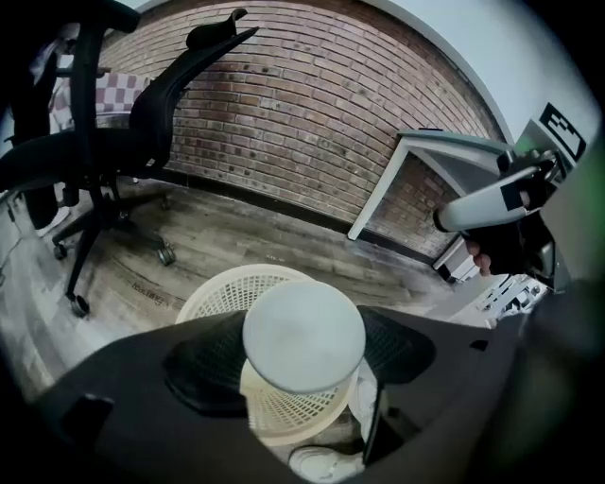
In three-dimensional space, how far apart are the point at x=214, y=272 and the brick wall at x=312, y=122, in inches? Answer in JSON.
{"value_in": 32.6}
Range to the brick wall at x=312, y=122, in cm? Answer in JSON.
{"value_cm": 61.2}
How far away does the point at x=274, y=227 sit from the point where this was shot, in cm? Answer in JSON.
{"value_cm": 79.7}
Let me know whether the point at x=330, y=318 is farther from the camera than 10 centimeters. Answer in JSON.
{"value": false}
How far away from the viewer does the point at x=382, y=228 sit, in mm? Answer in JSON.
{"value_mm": 984}
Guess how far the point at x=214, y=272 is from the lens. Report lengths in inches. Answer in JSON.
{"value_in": 18.3}
